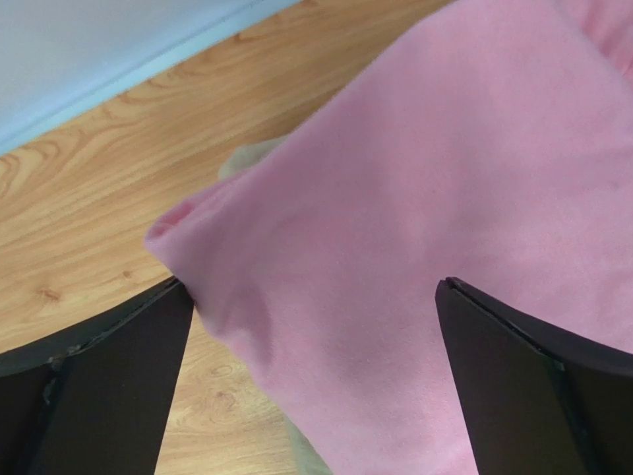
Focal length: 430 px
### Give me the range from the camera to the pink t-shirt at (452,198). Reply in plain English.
From the viewpoint of this photo, the pink t-shirt at (452,198) is 175 mm away.

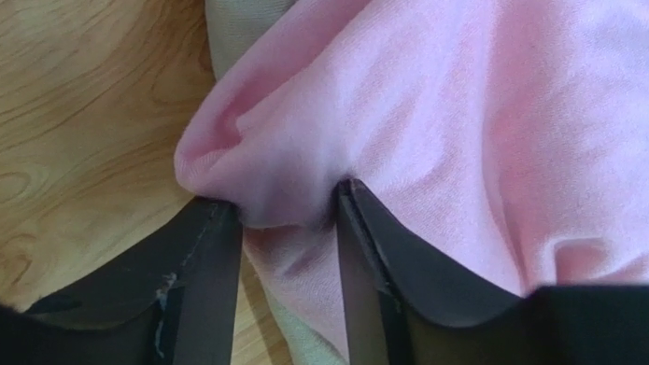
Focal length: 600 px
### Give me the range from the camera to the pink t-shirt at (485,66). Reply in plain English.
From the viewpoint of this photo, the pink t-shirt at (485,66) is 166 mm away.

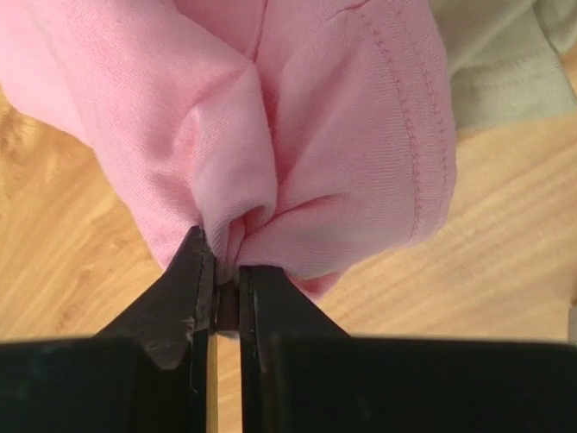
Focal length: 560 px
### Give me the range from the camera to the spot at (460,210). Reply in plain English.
From the viewpoint of this photo, the spot at (460,210) is 242 mm away.

